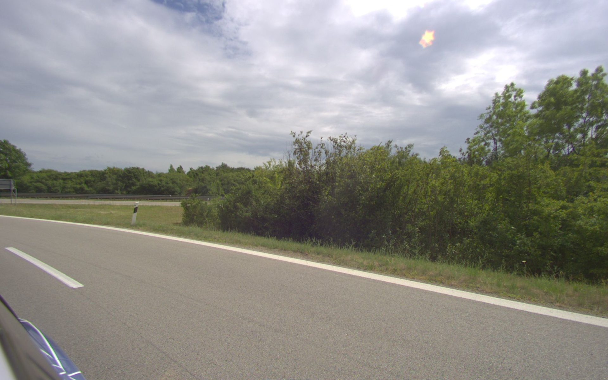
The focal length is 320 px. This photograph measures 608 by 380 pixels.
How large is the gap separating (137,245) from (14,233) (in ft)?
23.5

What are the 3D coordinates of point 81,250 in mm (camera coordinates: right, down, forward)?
(-5731, 1576, 8298)

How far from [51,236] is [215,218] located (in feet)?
37.9

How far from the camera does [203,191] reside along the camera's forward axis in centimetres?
6704

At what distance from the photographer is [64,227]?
14114 mm

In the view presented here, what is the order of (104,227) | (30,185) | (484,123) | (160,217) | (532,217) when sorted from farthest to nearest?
(30,185), (160,217), (484,123), (104,227), (532,217)

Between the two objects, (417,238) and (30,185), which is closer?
(417,238)

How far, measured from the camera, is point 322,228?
44.6ft

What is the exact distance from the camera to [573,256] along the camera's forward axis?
831 cm

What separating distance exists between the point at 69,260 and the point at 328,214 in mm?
8651

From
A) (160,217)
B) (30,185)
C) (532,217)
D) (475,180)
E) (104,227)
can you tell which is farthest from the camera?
(30,185)

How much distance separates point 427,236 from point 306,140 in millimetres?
6683

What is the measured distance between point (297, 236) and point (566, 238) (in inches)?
349

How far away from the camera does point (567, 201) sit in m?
8.55

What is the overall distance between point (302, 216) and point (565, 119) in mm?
11329

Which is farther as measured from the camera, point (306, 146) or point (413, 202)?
point (306, 146)

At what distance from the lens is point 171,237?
414 inches

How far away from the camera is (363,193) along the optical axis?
535 inches

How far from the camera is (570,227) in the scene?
30.2 feet

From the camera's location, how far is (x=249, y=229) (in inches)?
659

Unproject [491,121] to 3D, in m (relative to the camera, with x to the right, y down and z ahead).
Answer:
(10.35, -3.51, 16.96)

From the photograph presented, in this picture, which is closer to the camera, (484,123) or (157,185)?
(484,123)

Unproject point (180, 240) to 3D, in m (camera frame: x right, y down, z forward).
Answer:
(-3.71, 1.57, 9.82)
